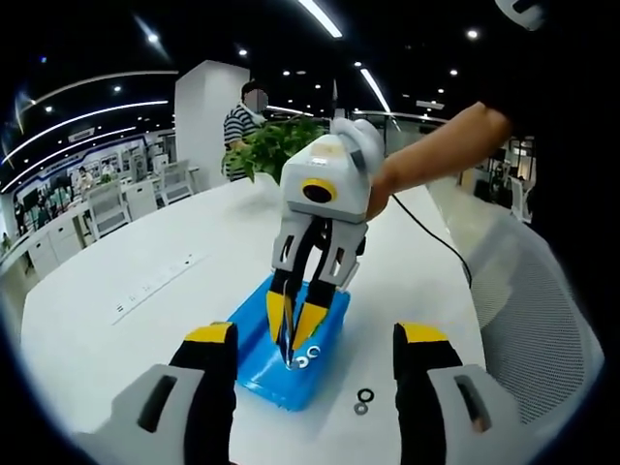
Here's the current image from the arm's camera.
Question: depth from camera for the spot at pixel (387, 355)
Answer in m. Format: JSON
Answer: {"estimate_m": 0.219}

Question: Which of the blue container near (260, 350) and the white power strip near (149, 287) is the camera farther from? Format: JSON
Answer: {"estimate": "white power strip"}

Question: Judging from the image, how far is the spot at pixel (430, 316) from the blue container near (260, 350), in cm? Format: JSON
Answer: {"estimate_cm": 26.0}

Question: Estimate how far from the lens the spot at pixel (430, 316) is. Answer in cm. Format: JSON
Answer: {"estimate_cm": 27.0}

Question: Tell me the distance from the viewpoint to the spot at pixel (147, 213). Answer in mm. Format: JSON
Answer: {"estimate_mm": 1884}

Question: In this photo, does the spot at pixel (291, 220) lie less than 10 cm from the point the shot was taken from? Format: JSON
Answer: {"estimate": false}

